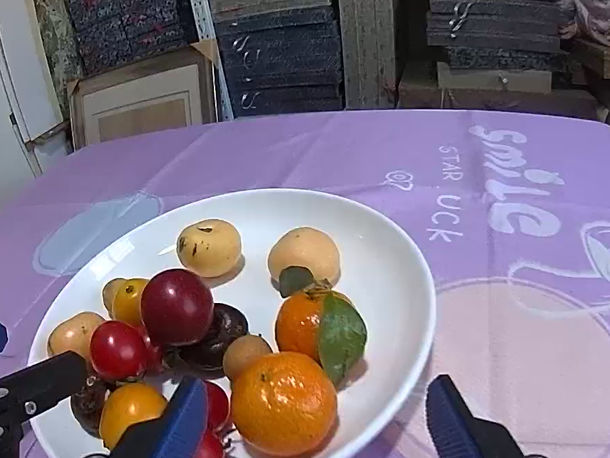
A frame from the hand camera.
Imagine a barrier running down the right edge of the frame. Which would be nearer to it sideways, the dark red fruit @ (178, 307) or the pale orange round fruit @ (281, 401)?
the pale orange round fruit
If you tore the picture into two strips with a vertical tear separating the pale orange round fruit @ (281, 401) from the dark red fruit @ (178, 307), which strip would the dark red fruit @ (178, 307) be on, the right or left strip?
left
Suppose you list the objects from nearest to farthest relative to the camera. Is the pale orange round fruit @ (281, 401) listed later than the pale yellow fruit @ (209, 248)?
no
